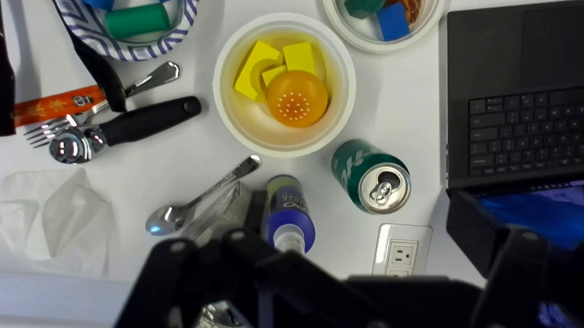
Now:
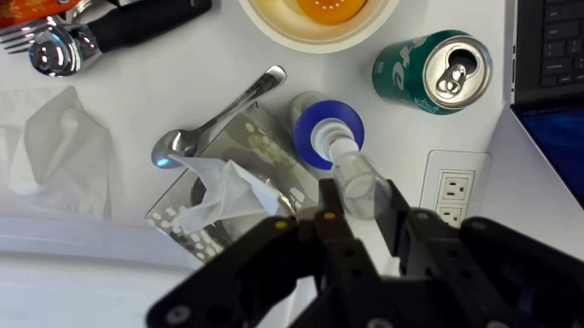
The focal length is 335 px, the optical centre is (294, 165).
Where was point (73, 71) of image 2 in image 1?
[85, 159]
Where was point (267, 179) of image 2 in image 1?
hidden
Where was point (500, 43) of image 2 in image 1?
[437, 140]
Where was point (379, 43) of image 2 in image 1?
[336, 141]
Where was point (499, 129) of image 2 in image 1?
[438, 207]
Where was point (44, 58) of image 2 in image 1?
[61, 151]
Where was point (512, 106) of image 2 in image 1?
[446, 191]
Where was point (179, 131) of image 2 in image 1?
[170, 206]
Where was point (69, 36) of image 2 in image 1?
[83, 135]
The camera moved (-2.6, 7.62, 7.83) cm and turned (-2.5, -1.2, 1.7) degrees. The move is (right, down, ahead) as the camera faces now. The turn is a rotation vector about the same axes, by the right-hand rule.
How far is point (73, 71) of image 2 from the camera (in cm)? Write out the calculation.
In image 1: (85, 159)
Lens distortion: small
Corrected for the turn = (85, 159) rotated by (2.5, 1.2, -1.7) degrees = (94, 151)
Parallax in y = 151 - 71 = 80 px
Pixels from centre = 151 - 165 = -14 px
Depth = (focal length * move down - pixels from centre * move ahead) / parallax = (335 * 7.62 - (-14) * 7.83) / 80 = (2552.7 - (-109.62)) / 80 = 2662.32 / 80 = 33.3 cm
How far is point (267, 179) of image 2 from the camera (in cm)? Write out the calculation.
In image 1: hidden, so can't triangulate
Depth: about 28.5 cm
